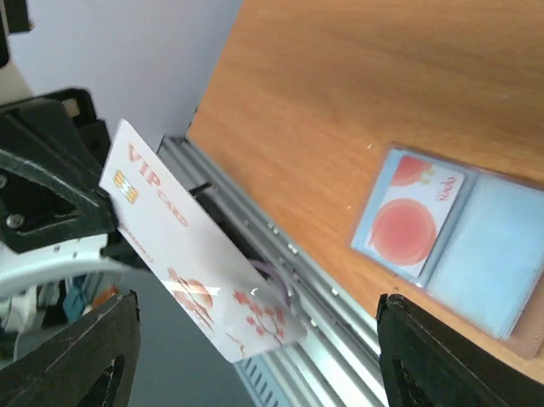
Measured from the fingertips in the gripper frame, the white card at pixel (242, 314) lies 1 cm to the left, 2 cm down and 2 cm forward.
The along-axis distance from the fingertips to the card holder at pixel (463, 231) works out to 15 cm.
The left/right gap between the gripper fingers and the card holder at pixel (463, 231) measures 15 cm to the right.
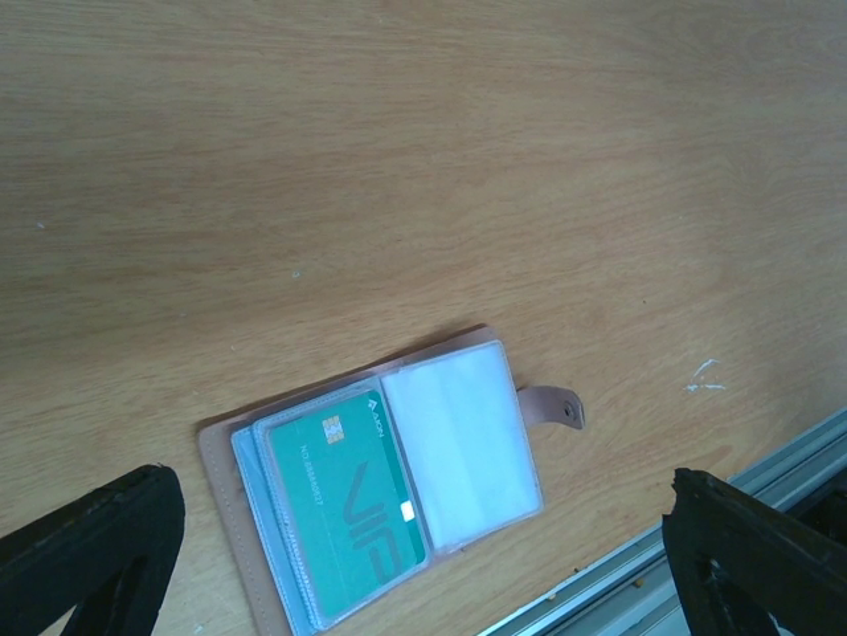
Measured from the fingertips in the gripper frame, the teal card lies 3 cm to the left, 11 cm down and 10 cm forward.
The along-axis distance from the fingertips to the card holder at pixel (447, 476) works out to 12 cm.
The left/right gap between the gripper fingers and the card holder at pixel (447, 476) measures 1 cm to the right.
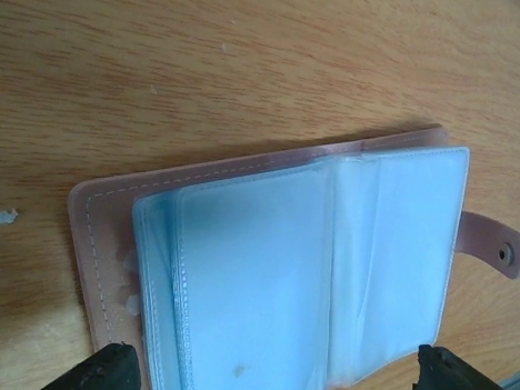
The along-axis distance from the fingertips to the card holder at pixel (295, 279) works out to 5 cm.
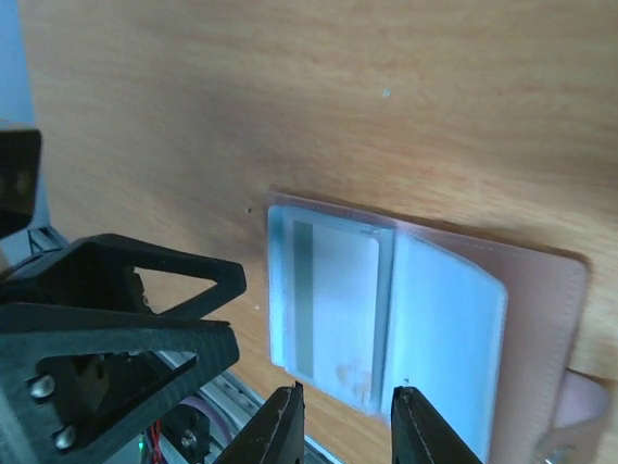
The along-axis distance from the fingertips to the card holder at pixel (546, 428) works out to 5 cm.
